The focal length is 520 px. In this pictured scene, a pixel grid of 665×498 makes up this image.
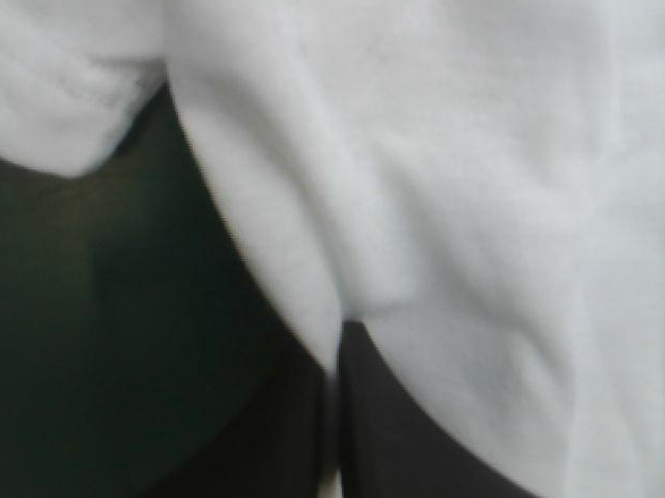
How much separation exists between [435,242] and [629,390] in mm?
63

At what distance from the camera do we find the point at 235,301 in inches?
4.64

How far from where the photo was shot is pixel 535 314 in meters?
0.115

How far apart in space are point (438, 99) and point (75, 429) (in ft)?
0.373

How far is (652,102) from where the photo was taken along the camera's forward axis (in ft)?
0.348

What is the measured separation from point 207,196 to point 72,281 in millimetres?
36

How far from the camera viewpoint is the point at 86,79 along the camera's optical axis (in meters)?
0.094

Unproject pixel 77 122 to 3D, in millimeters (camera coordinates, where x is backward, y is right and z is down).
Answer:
(-98, -48, -24)

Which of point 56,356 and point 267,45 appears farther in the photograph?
point 56,356

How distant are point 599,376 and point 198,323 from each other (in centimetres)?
9.4

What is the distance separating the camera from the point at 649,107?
0.349 feet

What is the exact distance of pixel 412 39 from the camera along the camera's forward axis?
0.099 metres

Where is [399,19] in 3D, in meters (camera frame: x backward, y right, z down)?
(-0.098, 0.013, -0.044)

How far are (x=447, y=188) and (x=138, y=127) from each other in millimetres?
63

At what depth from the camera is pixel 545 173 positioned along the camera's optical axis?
0.108 m

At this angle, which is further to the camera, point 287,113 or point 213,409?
point 213,409

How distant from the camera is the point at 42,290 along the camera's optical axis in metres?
0.116

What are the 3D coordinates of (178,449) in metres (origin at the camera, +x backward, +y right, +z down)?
(-0.132, -0.038, 0.049)

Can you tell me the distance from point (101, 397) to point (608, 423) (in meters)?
0.121

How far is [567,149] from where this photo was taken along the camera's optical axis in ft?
0.351

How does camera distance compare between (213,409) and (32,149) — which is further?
(213,409)
